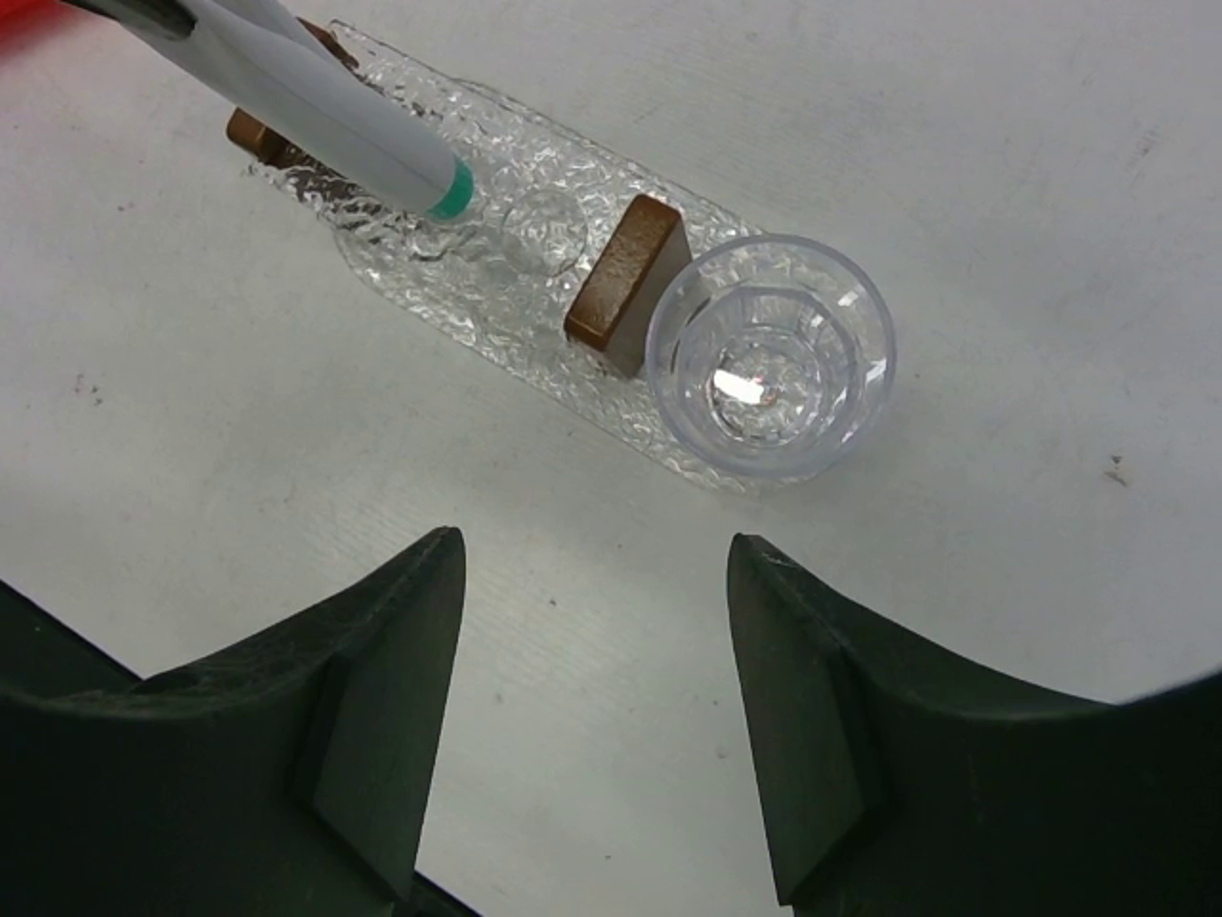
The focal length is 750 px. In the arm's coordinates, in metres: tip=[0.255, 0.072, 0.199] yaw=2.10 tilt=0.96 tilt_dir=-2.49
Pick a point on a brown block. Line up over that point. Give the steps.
Brown block: at (646, 249)
Where the gripper would land: (677, 532)
Gap right in the image: about -0.003 m
Gap up in the image: about 0.104 m
Image right, in the arm's axes = (cos(yaw), sin(yaw)) = (cos(2.10), sin(2.10)) = (-0.505, 0.863)
Image up, in the arm's axes = (-sin(yaw), cos(yaw)) = (-0.863, -0.505)
Move = gap right * image right + gap up * image up = -0.003 * (-0.505, 0.863) + 0.104 * (-0.863, -0.505) = (-0.088, -0.055) m
Goal = tip + move = (0.255, 0.072) + (-0.088, -0.055) = (0.167, 0.017) m
Distance to move = sqrt((-0.088)^2 + (-0.055)^2) = 0.104 m
Lined up already (within 0.02 m)? 0.104 >= 0.02, so no
